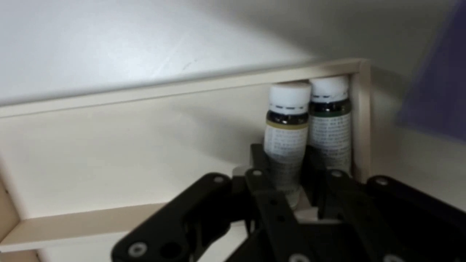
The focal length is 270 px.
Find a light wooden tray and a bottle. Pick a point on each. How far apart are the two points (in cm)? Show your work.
Light wooden tray: pixel (106, 152), depth ≈ 18.2 cm
Bottle: pixel (285, 140), depth ≈ 15.5 cm
Difference in the image plane ≈ 11.7 cm
Depth difference = 18.2 - 15.5 = 2.7 cm
Distance = √(difference in the image plane² + depth difference²) = √(11.7² + 2.7²) = 12.0 cm
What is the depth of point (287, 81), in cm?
15.9
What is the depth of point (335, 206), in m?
0.109
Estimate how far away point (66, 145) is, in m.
0.181
